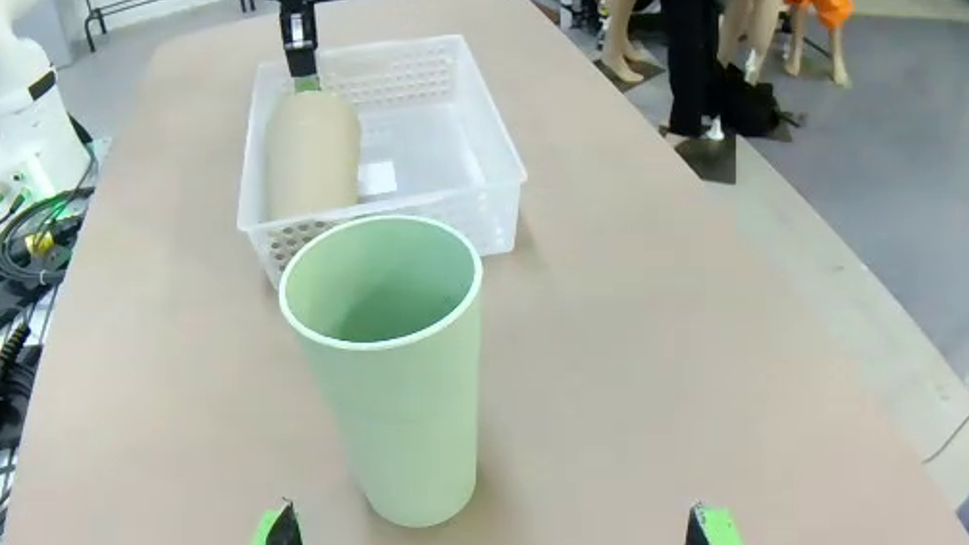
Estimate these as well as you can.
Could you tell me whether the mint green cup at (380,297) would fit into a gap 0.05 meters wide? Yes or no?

No.

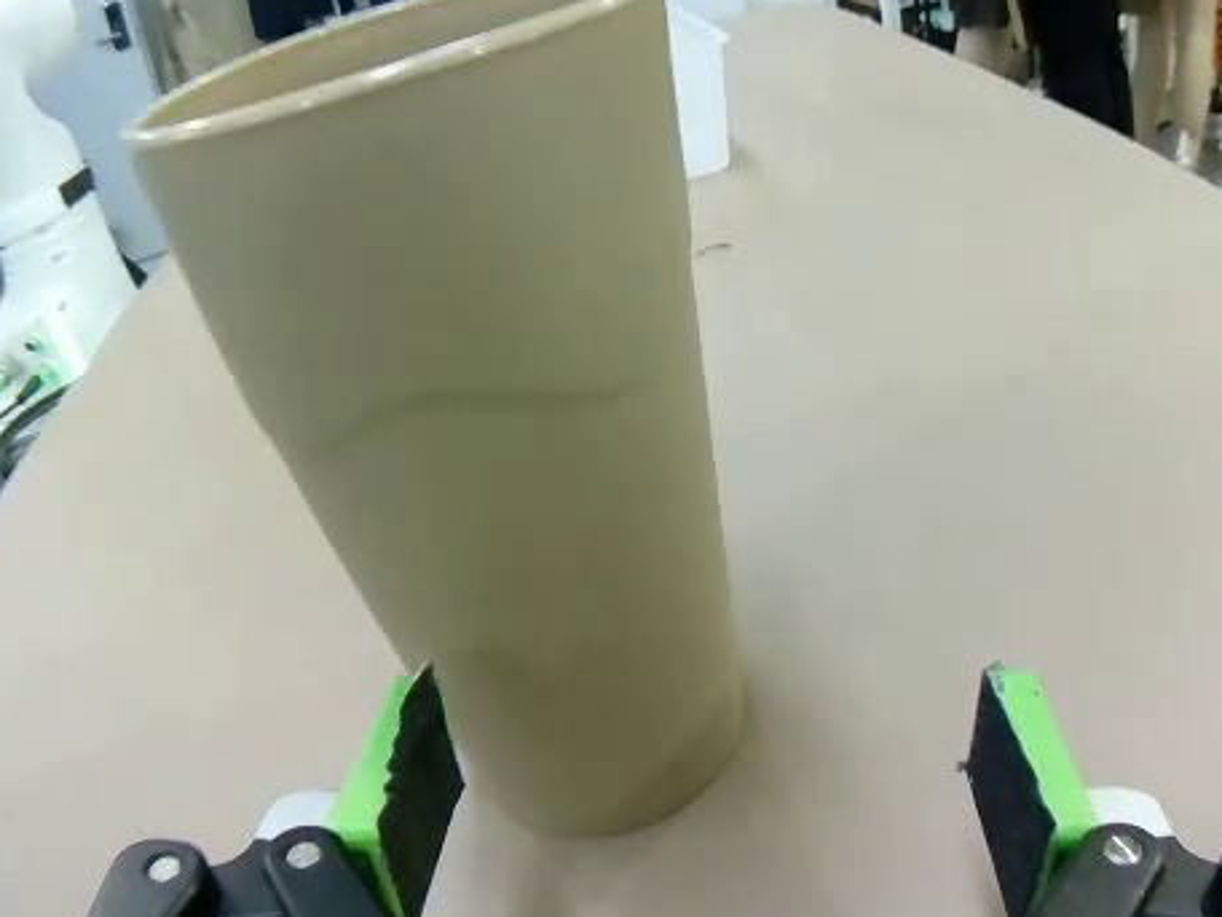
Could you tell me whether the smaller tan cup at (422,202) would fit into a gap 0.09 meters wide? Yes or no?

Yes.

